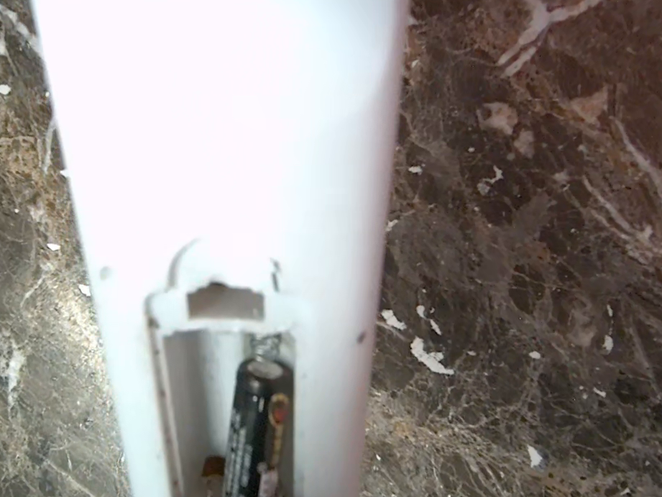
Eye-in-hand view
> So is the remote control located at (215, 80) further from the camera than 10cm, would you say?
no
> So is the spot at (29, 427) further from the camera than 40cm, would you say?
no
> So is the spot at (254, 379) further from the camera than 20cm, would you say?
no
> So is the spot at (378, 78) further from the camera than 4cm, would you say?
yes
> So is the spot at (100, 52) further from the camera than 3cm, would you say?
yes
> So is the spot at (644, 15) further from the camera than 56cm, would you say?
no
